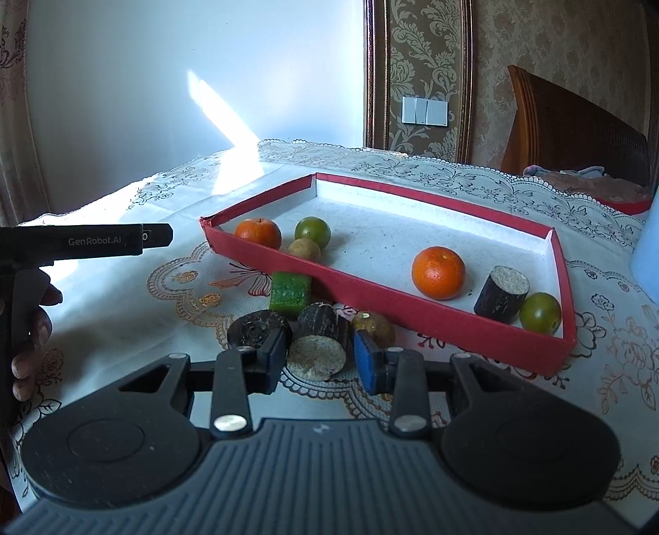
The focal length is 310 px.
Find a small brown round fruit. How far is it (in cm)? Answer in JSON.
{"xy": [303, 247], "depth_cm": 25.6}
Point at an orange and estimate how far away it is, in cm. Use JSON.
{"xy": [438, 268], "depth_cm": 21.4}
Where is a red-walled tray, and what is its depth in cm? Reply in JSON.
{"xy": [381, 225], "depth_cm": 33.9}
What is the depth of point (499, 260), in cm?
27.0
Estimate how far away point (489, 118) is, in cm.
98.9
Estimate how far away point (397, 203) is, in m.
0.362
